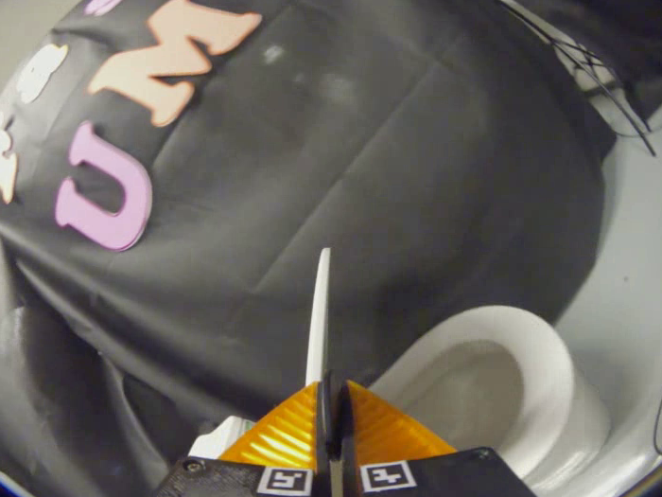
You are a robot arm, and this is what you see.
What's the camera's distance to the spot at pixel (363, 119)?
50.7 centimetres
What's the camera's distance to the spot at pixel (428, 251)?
55.2 centimetres
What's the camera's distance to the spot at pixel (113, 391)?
43.2 centimetres
